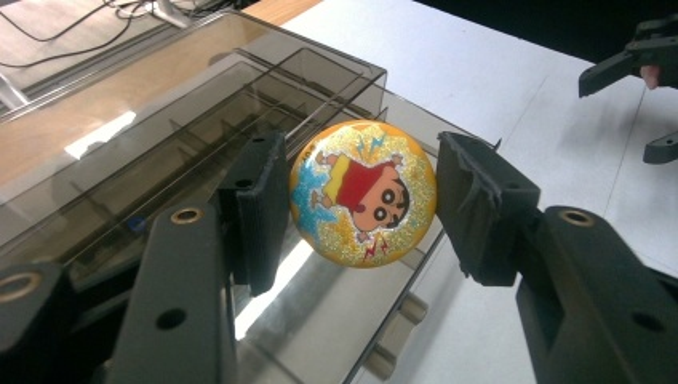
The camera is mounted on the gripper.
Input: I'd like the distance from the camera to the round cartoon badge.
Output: It's 9 cm away.
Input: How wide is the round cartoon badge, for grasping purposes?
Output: 4 cm or so.
